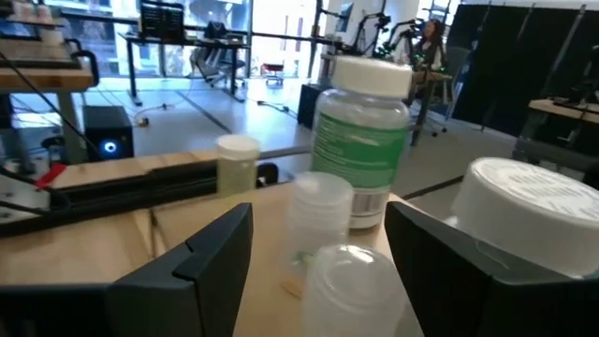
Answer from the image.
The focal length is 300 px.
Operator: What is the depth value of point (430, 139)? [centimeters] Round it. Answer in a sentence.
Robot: From the lens, point (430, 139) is about 358 centimeters away.
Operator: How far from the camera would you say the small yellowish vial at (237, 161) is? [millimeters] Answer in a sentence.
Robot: Looking through the camera, the small yellowish vial at (237, 161) is about 180 millimeters away.
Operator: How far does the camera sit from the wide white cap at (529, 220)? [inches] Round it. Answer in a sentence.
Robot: The range from the camera to the wide white cap at (529, 220) is 3 inches.
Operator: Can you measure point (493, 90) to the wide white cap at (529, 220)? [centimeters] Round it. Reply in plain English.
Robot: Straight-line distance, point (493, 90) to the wide white cap at (529, 220): 445 centimeters.
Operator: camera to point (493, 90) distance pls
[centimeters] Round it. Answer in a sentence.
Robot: In this image, the depth of point (493, 90) is roughly 372 centimeters.
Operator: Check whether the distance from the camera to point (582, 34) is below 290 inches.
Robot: Yes
